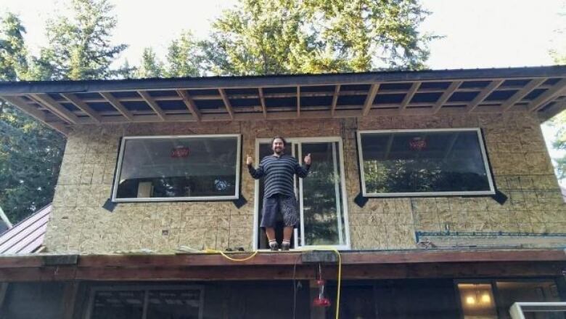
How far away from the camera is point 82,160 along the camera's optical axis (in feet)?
19.4

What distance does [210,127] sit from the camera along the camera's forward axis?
6.09 meters

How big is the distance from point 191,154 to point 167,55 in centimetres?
1742

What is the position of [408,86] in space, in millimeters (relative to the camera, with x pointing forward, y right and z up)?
(5379, 1797, 1052)

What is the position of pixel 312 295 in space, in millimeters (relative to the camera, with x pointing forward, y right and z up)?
(4434, 348, -1605)

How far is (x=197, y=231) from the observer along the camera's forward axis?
213 inches

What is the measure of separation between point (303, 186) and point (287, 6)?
1338 cm

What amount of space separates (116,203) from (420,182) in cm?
457

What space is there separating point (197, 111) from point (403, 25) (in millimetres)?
12427

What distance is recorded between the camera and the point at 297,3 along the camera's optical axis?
16.8 metres

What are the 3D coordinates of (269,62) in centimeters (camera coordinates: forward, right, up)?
(1667, -60, 429)

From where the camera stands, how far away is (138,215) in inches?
218

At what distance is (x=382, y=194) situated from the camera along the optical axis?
18.0 ft

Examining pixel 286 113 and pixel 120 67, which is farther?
pixel 120 67

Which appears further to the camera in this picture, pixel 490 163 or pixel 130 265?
pixel 490 163

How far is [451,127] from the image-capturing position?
5914 mm

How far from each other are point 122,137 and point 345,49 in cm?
1193

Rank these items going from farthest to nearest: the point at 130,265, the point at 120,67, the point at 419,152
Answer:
the point at 120,67 > the point at 419,152 > the point at 130,265

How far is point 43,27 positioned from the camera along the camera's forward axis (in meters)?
21.0

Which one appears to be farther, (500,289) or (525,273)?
(500,289)

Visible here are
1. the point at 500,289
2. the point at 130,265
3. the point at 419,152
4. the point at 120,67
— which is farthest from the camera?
the point at 120,67

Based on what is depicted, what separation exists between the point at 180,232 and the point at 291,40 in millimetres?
12569

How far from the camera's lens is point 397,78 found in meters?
4.97
